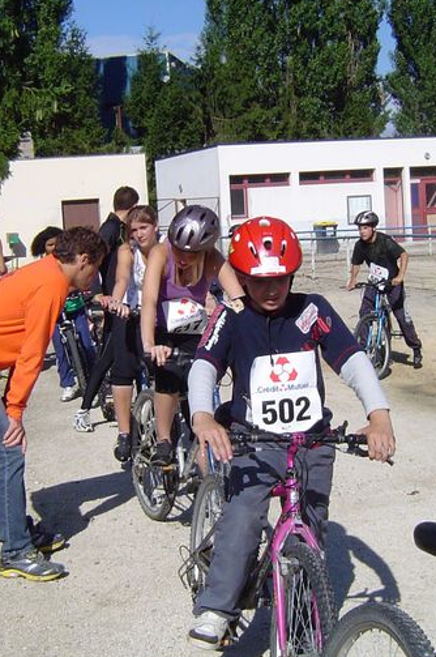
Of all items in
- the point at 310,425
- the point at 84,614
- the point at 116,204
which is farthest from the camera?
the point at 116,204

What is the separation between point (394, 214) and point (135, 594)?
39.4 meters

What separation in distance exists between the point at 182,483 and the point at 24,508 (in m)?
1.05

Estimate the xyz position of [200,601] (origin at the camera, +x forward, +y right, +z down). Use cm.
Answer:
(370, -7, 102)

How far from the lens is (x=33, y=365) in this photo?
4.92 m

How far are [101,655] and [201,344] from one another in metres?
1.51

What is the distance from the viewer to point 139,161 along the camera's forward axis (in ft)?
126

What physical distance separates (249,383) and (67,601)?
6.21ft

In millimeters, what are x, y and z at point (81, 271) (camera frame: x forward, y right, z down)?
(5123, -713, -300)

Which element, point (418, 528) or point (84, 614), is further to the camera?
point (84, 614)

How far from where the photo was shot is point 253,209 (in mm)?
39740

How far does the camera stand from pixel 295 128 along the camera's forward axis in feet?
161

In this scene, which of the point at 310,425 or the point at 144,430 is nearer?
the point at 310,425

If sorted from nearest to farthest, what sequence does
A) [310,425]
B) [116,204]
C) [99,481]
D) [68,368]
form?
[310,425] < [99,481] < [116,204] < [68,368]

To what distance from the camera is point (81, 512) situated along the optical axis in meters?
6.47

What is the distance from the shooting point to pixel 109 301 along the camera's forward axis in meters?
7.32

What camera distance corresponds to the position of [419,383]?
10637 millimetres

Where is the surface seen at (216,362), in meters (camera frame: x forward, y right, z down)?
(3.80, -0.01, 0.13)

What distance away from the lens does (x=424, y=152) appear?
4253 centimetres

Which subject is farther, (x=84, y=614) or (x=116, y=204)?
(x=116, y=204)

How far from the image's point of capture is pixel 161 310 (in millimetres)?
5867

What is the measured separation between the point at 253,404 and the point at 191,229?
63.3 inches

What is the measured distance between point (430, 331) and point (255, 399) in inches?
425
